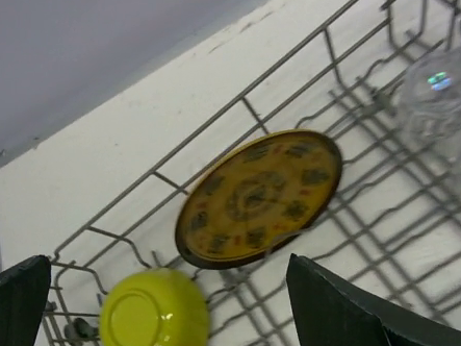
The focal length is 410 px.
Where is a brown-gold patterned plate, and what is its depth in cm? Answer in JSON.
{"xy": [272, 186], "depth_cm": 33.0}
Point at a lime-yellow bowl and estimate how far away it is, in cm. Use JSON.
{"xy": [154, 316], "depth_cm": 36.1}
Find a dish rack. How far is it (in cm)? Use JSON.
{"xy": [394, 231], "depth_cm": 34.2}
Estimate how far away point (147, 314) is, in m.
0.365
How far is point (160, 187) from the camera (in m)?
0.463
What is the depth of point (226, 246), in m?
0.363
